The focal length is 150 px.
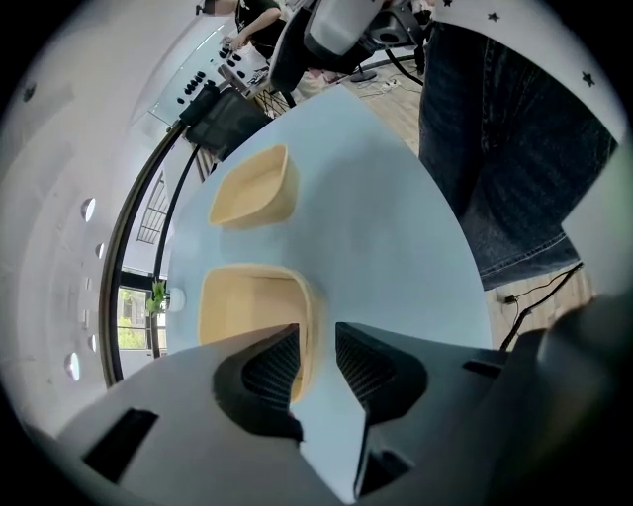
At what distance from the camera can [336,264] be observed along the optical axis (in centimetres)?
15.6

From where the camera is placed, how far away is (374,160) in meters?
0.167

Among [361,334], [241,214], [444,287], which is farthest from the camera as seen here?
[241,214]

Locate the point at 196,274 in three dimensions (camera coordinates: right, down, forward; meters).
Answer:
(-0.283, 0.053, 0.295)

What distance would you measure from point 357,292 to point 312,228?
91 mm

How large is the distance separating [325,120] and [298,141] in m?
0.071

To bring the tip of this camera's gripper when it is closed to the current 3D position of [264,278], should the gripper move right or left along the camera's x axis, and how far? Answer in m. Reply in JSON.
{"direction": "left", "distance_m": 0.072}

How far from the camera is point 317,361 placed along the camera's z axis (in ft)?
0.445

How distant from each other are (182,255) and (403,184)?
56.9cm

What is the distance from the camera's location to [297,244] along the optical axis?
184 millimetres

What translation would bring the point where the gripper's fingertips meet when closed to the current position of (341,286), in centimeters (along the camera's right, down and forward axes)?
(1.8, -1.9, 3.7)

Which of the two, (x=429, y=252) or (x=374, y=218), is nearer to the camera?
(x=429, y=252)

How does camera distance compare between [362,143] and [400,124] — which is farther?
[400,124]

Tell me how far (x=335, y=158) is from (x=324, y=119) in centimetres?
13.3

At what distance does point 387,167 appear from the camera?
0.514 feet

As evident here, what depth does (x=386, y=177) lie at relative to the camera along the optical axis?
0.506ft

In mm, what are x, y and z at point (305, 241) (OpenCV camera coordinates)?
(-14, -12, 180)

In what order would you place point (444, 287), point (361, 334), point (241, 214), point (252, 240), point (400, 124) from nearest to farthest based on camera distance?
point (361, 334) < point (444, 287) < point (241, 214) < point (252, 240) < point (400, 124)

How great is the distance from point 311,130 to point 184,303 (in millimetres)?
487

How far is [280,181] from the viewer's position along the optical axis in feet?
0.530

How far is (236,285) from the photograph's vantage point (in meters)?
0.190

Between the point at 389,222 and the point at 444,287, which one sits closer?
the point at 444,287

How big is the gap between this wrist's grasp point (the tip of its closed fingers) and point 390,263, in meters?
0.078

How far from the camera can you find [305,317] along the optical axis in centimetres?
15.1

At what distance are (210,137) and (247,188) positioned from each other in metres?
1.044

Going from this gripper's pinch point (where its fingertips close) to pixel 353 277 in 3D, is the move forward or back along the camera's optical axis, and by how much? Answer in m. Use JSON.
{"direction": "forward", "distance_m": 0.034}

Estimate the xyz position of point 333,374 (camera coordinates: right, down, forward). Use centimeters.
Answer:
(1.8, 12.4, 12.6)
